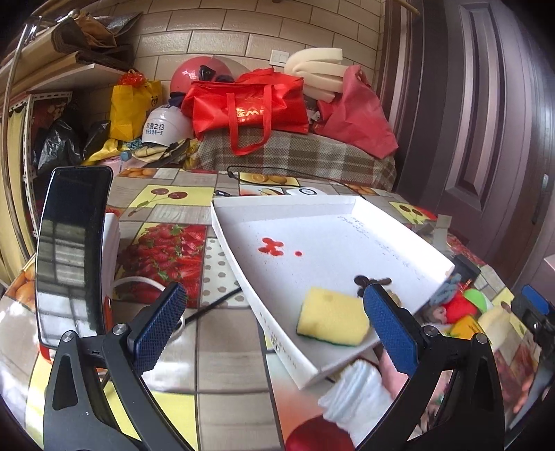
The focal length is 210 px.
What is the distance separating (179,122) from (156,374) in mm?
756

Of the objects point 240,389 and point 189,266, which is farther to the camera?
point 189,266

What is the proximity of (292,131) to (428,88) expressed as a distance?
0.640m

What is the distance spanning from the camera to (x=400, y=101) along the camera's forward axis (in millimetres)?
684

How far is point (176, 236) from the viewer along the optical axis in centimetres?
27.2

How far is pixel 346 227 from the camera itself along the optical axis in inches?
14.61

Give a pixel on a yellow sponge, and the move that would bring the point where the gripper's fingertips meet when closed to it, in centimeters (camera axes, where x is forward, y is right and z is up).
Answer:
(331, 321), offset (2.4, 4.6, -4.0)

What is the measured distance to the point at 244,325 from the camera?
0.175m

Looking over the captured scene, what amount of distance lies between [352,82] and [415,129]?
327mm

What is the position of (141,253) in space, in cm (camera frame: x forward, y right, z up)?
(22.7, -16.5, -3.3)

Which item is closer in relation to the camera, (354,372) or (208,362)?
(354,372)

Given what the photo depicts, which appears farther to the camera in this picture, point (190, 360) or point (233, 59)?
point (233, 59)

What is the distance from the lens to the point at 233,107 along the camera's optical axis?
1.841 feet

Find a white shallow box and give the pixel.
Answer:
(330, 236)

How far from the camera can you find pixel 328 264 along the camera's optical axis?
0.879 feet

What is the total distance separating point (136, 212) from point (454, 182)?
1030mm

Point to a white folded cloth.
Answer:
(357, 396)

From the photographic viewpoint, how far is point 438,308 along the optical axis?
0.567 feet

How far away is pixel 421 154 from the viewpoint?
2.327ft

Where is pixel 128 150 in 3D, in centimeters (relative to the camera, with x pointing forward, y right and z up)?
(58.6, -51.1, 26.6)

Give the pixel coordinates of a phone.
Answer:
[73,250]
